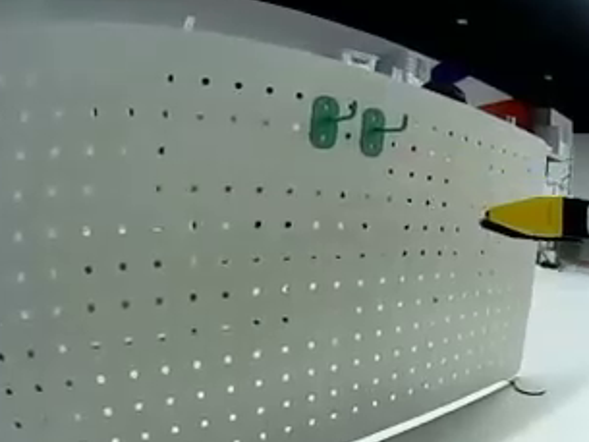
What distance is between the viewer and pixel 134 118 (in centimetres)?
26.3

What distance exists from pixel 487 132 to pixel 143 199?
1.231ft

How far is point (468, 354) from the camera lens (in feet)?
1.48

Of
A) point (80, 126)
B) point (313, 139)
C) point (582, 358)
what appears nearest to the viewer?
point (80, 126)

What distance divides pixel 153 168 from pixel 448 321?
0.35 m

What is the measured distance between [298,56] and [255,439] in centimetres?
32.0

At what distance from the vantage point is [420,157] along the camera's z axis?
0.39 meters

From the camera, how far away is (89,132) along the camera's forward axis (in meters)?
0.25

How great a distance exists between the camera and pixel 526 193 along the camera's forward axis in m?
0.49

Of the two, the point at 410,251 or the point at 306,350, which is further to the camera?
the point at 410,251

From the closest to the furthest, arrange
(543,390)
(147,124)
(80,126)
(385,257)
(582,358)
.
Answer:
(80,126)
(147,124)
(385,257)
(543,390)
(582,358)

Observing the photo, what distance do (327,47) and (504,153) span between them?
3044mm

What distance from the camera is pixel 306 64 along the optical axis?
320mm

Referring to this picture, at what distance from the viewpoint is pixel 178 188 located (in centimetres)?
28.3

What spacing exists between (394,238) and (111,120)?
271 mm

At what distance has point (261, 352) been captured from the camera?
321 mm

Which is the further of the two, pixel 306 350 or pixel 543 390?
pixel 543 390

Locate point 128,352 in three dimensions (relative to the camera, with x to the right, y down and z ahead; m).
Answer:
(-0.125, 0.086, 0.269)

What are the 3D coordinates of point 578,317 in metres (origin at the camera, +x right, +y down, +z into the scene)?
(0.751, 0.241, 0.877)

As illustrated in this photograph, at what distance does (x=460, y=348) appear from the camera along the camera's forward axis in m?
0.44

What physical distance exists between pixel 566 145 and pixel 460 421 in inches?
208.09

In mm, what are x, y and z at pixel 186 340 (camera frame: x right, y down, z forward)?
(-84, 84, 291)

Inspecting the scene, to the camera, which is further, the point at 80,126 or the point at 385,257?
the point at 385,257
